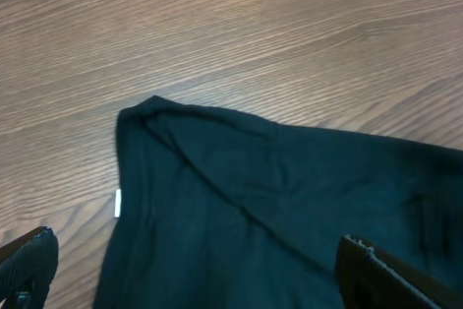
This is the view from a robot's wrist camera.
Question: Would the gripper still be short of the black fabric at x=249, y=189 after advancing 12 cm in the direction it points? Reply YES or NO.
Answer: YES.

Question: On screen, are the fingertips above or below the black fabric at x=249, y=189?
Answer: Below.

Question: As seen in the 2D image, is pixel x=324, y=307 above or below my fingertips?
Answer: Below.

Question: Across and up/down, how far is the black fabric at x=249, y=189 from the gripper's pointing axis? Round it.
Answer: Right 5 cm and down 12 cm.

